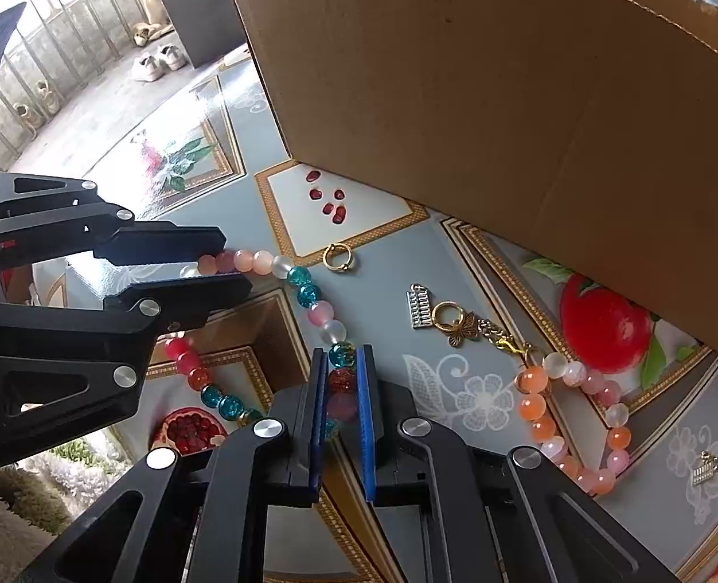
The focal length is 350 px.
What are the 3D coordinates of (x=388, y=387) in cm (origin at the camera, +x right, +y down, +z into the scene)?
(0.9, 2.9, 10.2)

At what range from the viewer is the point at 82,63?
4.275ft

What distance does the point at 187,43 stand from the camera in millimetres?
1008

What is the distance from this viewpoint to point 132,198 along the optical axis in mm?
199

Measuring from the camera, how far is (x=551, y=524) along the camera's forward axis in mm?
47

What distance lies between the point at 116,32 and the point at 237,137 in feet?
7.747

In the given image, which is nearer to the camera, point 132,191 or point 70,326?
point 70,326

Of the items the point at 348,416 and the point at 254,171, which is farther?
the point at 254,171

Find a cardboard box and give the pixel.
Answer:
(510,87)

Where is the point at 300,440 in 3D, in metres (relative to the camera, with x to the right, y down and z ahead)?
(-0.014, 0.036, 0.079)

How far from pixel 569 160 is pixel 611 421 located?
0.107 metres

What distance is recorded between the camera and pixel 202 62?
1.122 metres

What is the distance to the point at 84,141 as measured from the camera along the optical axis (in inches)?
42.66

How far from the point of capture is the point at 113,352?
0.286ft

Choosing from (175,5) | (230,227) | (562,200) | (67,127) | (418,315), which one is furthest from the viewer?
(67,127)

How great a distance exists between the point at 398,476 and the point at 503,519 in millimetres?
26

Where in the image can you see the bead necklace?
[307, 294]

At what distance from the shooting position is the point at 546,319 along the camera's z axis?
138mm

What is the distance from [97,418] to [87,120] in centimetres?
184.3
